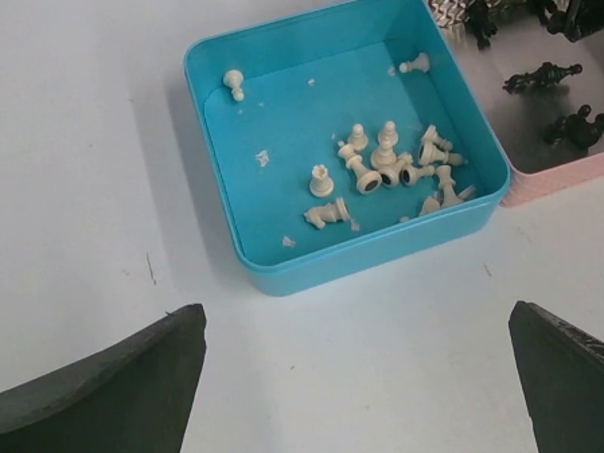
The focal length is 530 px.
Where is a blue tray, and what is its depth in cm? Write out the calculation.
Position in the image: (320, 71)
Edge pixels: (218, 176), (471, 93)
Size in the image = √((471 − 218)² + (176 − 93)²) = 266 px
Real size ≈ 19.5 cm
Depth = focal length × real size / size in the image = 530 × 19.5 / 266 = 38.9 cm
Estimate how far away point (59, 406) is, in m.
0.078
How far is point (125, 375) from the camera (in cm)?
9.8
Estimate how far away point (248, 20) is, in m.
0.451
